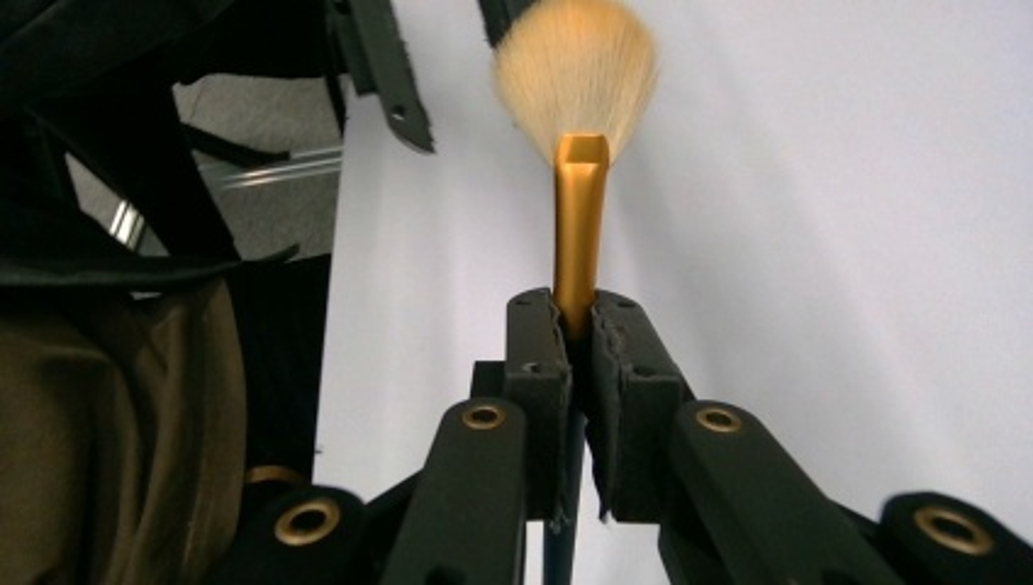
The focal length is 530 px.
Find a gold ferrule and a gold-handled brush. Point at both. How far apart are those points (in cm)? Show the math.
Gold ferrule: at (583, 152), depth ~ 8.6 cm
Gold-handled brush: at (576, 54), depth ~ 8.9 cm
Offset across the image ~ 1.7 cm
Depth offset = 8.9 - 8.6 = 0.3 cm
Total distance = sqrt(offset across the image**2 + depth offset**2) = sqrt(1.7**2 + 0.3**2) = 1.7 cm
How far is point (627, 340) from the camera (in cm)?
8.5
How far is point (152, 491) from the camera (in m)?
0.277
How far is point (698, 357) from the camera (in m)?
0.212
